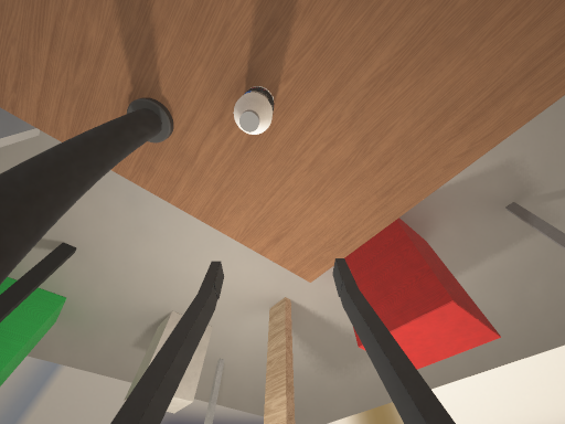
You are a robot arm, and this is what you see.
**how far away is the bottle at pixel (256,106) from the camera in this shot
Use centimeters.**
~35.8 centimeters

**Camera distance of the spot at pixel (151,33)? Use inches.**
~16.4 inches

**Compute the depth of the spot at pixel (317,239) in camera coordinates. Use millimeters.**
~694 millimeters

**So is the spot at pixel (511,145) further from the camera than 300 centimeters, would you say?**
no

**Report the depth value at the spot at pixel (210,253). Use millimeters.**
~1928 millimeters

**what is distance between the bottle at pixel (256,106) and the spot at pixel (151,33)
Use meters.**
~0.263 meters

